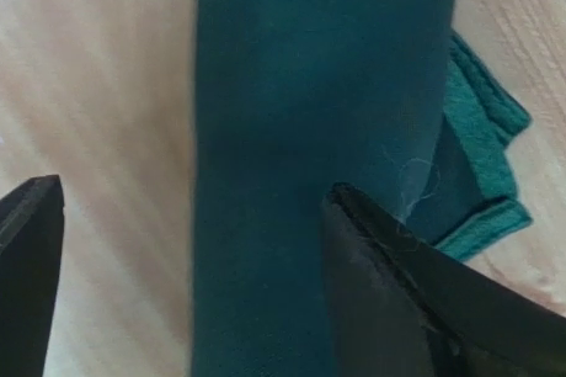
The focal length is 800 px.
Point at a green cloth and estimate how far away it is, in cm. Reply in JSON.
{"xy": [343, 94], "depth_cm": 17.6}
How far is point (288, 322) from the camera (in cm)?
17.9
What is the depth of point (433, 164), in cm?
19.2
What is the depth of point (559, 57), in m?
0.190
